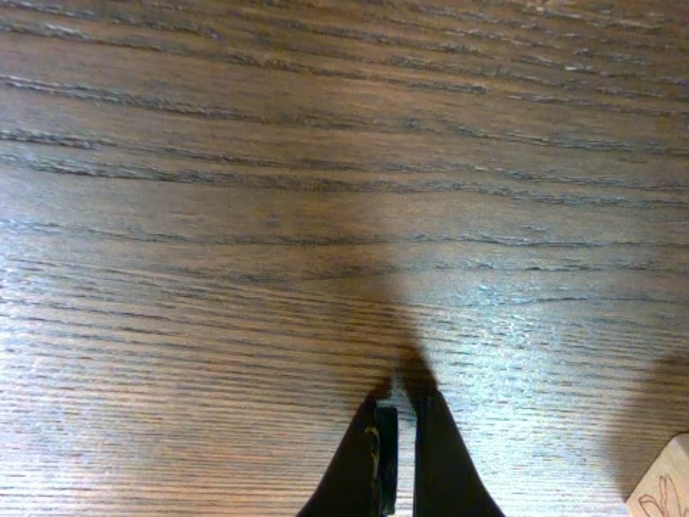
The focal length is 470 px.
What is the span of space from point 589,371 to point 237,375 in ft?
0.234

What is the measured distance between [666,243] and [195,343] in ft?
0.284

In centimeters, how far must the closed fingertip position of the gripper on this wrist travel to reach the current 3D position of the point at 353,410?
0.7

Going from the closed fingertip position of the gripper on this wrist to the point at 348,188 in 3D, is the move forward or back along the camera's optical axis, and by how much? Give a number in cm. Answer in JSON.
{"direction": "back", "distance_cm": 2.3}

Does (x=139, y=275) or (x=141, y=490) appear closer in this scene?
(x=139, y=275)

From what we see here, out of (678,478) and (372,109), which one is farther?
(678,478)

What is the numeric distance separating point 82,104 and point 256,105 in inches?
0.90

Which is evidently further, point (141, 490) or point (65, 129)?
point (141, 490)

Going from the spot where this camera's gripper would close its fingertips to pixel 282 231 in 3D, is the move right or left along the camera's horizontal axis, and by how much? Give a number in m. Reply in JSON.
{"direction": "left", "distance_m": 0.018}

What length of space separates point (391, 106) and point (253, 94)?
19mm

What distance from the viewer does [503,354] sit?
0.294 feet

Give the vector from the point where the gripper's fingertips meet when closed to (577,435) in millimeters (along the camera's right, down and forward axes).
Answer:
(46, 7, 8)

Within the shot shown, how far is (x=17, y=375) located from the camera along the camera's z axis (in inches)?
3.48

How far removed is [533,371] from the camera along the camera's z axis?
0.092 metres

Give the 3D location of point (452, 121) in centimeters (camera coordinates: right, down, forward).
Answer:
(1.6, -2.0, 6.7)

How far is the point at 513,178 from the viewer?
0.236ft

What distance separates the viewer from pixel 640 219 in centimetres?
7.6

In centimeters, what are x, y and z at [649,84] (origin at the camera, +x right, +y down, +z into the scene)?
(4.5, -2.6, 6.5)

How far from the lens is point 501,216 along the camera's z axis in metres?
0.075

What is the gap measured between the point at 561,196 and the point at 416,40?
0.112ft

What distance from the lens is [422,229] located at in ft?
0.248

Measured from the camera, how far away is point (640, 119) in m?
0.067

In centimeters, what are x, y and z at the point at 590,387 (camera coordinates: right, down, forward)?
(5.3, 2.8, 9.6)

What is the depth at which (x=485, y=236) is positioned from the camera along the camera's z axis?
0.252 ft

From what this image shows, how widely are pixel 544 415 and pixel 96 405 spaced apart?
0.092 m
